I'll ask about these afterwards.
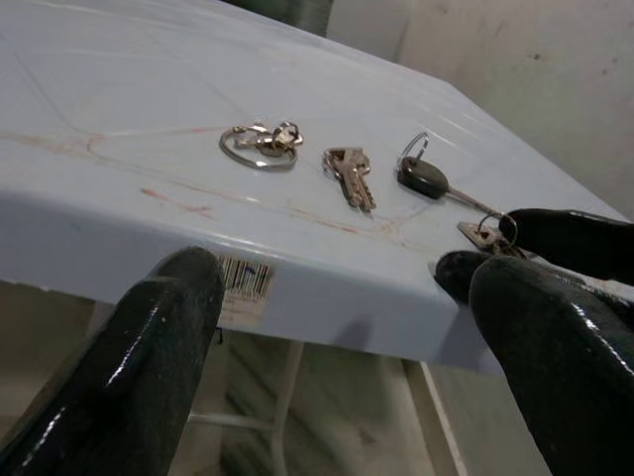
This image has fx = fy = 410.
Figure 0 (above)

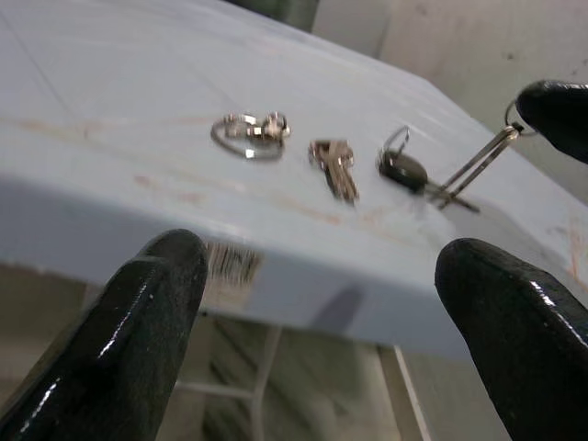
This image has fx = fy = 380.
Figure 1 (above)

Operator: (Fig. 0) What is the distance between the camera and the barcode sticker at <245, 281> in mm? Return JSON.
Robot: {"result_mm": 160}
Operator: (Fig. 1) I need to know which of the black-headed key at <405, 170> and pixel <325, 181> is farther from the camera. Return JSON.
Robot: {"result": "black-headed key at <405, 170>"}
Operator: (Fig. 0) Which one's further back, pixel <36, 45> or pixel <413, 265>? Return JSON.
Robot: {"result": "pixel <36, 45>"}
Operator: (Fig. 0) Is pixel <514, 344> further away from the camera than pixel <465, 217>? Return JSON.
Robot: {"result": false}
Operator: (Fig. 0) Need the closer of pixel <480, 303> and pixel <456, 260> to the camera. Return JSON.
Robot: {"result": "pixel <480, 303>"}
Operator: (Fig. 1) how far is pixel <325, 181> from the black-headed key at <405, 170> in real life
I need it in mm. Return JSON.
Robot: {"result_mm": 69}
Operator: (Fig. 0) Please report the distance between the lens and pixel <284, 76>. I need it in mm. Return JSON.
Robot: {"result_mm": 406}
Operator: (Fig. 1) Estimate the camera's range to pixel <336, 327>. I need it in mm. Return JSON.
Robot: {"result_mm": 173}
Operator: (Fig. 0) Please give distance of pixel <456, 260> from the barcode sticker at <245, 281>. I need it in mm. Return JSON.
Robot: {"result_mm": 91}
